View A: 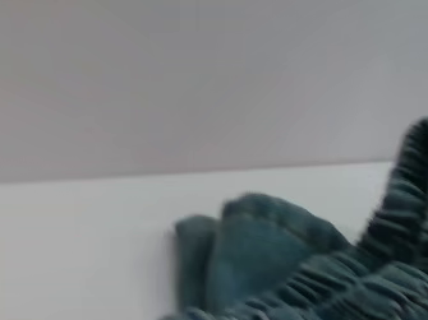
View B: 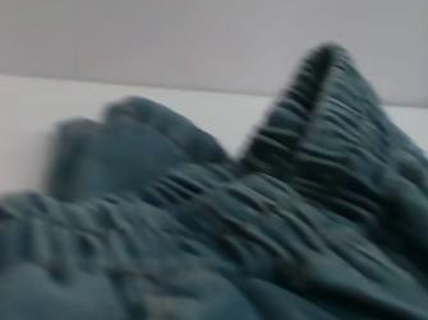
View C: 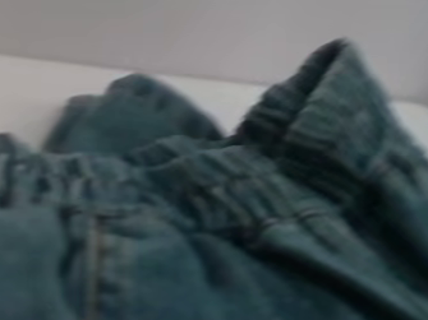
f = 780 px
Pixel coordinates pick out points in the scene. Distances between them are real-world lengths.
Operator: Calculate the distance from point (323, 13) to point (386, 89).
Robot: Approximately 14.1 cm
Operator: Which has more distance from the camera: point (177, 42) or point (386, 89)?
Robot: Point (386, 89)
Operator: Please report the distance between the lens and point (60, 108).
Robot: Approximately 36.7 cm
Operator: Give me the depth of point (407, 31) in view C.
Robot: Approximately 62.2 cm
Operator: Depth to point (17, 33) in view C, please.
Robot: Approximately 39.6 cm
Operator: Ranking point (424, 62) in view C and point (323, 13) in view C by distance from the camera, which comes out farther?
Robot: Point (424, 62) in view C
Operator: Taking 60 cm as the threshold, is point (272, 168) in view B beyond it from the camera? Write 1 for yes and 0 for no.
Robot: 0
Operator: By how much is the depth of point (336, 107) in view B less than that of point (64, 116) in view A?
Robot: 5.7 cm
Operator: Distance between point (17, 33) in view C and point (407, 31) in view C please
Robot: Approximately 33.9 cm
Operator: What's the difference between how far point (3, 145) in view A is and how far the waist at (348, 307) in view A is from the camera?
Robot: Approximately 9.4 cm
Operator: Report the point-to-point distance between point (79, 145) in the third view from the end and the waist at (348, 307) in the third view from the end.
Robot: Approximately 17.4 cm
